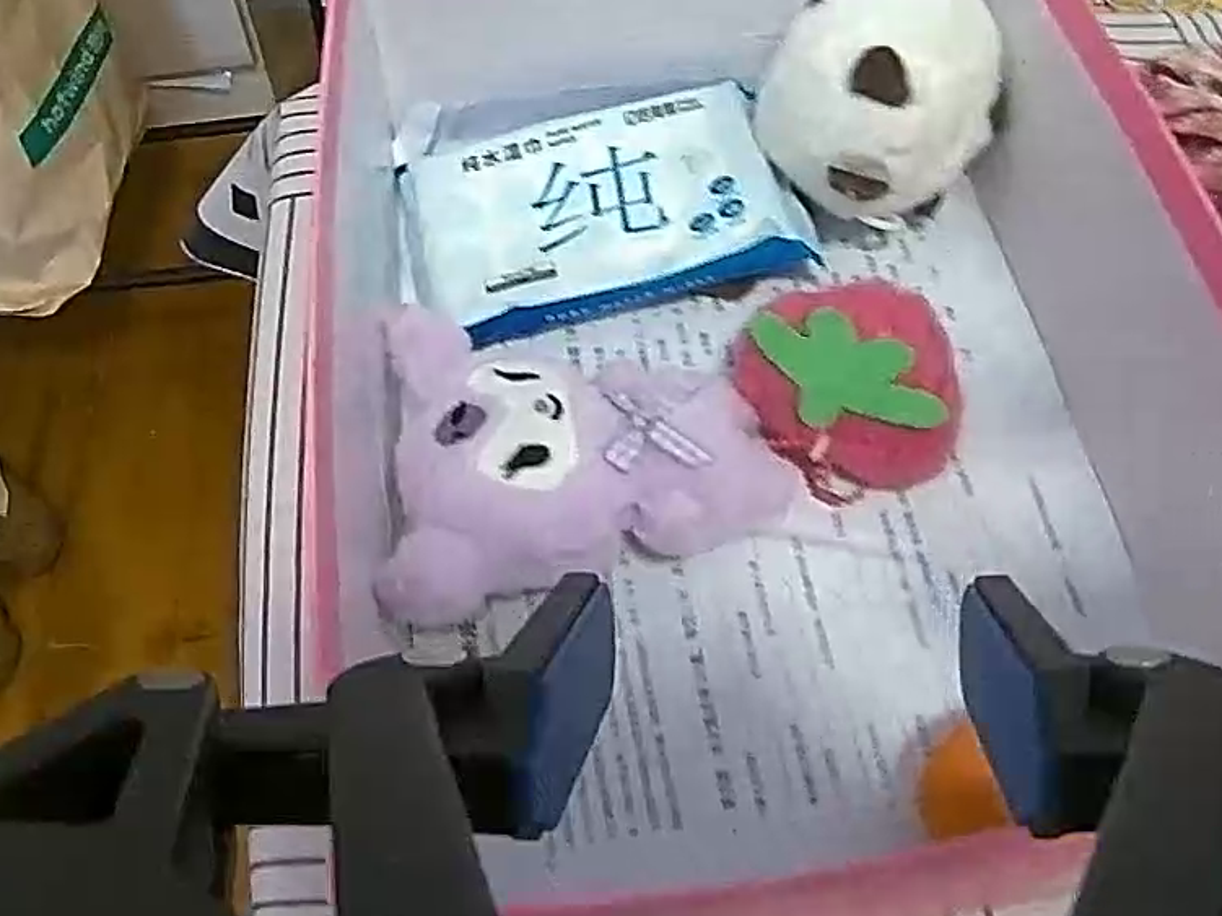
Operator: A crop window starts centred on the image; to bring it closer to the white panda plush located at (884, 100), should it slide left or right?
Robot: Right
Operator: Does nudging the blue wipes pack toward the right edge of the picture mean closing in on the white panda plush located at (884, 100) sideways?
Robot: Yes
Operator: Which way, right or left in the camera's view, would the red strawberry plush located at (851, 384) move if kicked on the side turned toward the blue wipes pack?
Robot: Right
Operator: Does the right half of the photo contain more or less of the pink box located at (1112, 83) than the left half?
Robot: More
